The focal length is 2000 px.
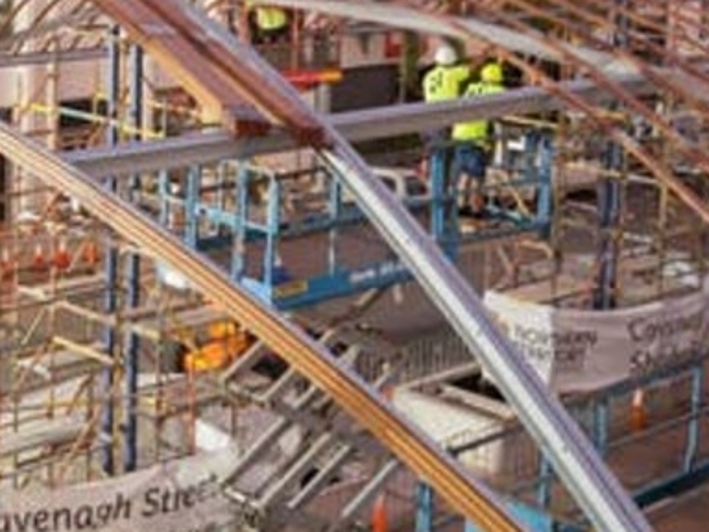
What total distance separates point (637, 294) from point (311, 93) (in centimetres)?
1261

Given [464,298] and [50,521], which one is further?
[50,521]

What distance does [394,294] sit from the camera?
34.5 metres

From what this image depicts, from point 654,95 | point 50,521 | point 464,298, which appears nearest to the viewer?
point 464,298

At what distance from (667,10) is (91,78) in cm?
1666

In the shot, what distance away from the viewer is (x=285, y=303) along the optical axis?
21.0m

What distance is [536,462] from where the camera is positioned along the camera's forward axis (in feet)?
82.7

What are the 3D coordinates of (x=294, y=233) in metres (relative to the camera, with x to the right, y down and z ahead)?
(-0.67, -0.35, 22.10)

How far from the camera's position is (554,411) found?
464 inches

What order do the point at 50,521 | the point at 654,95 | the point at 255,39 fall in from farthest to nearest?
the point at 255,39, the point at 654,95, the point at 50,521

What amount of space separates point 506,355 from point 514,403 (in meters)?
0.30

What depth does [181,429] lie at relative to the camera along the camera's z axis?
19388 mm

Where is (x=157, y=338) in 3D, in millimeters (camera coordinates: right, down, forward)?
(-1737, 645, 17614)

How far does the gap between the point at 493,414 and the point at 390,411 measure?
12.6m

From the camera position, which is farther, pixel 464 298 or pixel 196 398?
pixel 196 398

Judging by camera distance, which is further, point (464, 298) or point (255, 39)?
point (255, 39)

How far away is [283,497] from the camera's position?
15.5 meters

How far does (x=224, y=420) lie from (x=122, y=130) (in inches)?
193

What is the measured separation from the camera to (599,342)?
73.8 feet

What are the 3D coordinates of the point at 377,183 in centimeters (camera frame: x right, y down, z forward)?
(16, -58, 1424)

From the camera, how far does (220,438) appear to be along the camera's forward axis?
18.6m

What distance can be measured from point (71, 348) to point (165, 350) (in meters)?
0.85

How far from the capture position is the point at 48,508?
16.6 m
